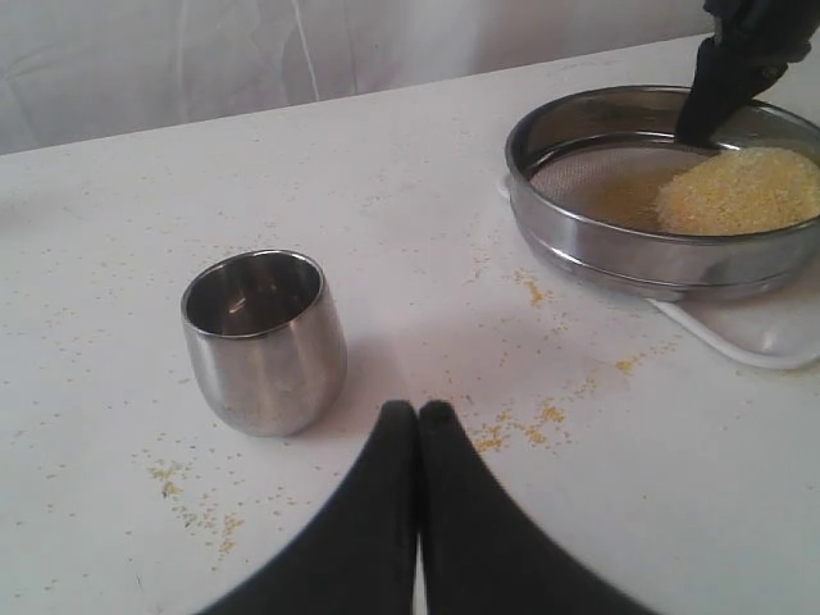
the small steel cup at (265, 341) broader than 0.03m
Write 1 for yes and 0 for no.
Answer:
1
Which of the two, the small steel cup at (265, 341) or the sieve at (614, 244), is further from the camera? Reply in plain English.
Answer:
Of the two, the small steel cup at (265, 341) and the sieve at (614, 244), the farther is the sieve.
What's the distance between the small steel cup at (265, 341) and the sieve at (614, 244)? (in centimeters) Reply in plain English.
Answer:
distance from the small steel cup at (265, 341) to the sieve at (614, 244) is roughly 20cm
